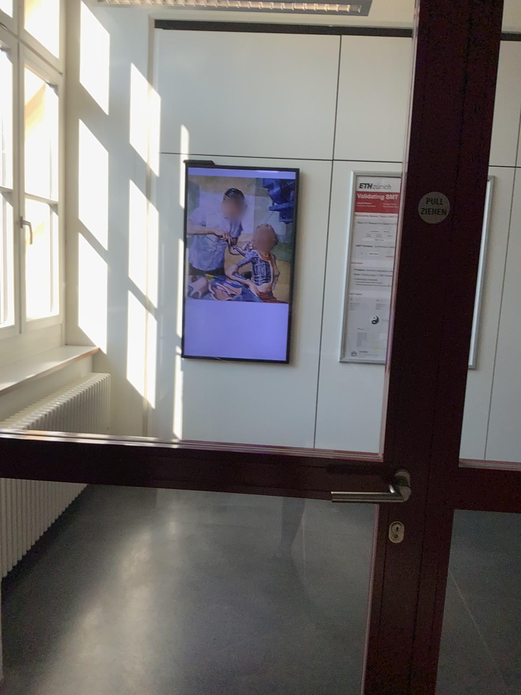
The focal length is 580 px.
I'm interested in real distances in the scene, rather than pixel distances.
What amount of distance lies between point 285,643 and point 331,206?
255 cm

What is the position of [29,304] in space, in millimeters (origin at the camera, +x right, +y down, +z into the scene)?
(-1318, -235, 3303)

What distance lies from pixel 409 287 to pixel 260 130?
2.86m

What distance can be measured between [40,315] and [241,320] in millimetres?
1238

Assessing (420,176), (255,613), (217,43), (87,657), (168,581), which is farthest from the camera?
(217,43)

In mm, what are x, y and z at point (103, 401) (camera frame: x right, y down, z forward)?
(-1075, 382, 3938)

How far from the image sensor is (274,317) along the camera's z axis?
384cm

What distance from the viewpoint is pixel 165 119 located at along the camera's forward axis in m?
3.73

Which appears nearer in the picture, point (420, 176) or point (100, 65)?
point (420, 176)

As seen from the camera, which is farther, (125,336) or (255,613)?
(125,336)

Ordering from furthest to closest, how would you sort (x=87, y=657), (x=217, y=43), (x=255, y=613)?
(x=217, y=43) → (x=255, y=613) → (x=87, y=657)

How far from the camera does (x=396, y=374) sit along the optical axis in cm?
116

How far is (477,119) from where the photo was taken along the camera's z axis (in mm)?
1111

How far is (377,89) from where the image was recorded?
3.62 metres

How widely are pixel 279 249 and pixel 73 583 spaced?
7.43ft

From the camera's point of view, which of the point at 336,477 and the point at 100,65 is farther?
the point at 100,65

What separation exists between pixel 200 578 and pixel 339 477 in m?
1.81

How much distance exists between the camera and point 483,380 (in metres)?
3.84

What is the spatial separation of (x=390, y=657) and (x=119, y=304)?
3.06 m

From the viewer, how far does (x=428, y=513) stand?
3.95ft

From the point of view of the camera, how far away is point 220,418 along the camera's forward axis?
13.0ft

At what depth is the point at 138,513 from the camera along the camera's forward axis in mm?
3381

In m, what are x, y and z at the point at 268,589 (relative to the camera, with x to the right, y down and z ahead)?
(0.03, 1.12, 2.67)
